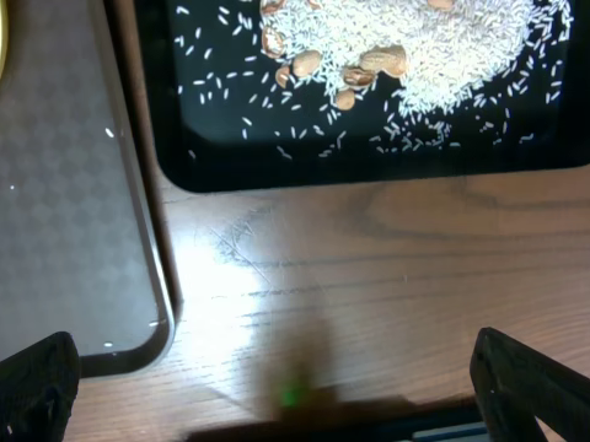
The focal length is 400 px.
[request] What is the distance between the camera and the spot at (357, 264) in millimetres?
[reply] 304 mm
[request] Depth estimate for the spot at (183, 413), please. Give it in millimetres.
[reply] 334 mm
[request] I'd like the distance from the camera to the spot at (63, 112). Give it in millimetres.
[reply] 246 mm
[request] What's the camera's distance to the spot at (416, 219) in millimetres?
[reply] 296 mm
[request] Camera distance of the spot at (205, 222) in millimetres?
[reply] 282 mm
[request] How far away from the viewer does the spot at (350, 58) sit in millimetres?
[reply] 252 mm
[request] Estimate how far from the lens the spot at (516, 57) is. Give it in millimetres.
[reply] 263 mm
